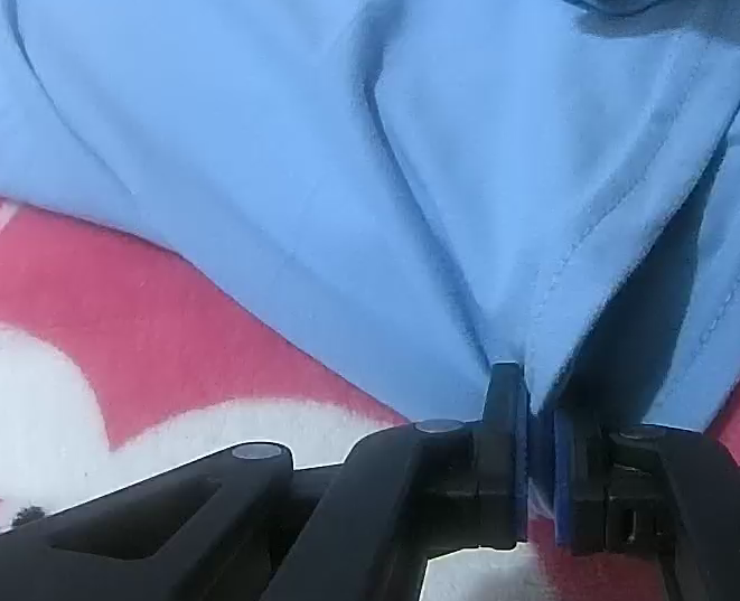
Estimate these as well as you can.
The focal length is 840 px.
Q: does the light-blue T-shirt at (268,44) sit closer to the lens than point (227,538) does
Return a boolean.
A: False
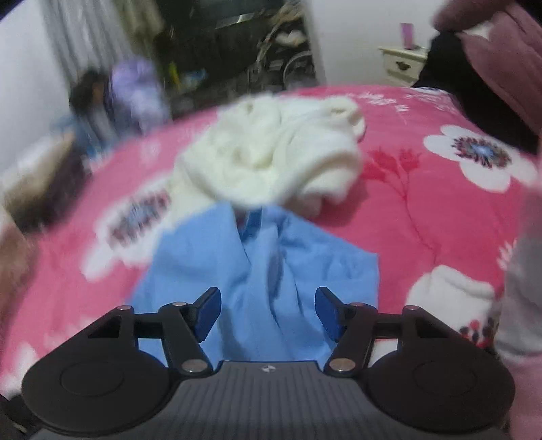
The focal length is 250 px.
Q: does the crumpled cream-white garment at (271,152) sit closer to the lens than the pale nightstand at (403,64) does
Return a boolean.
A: True
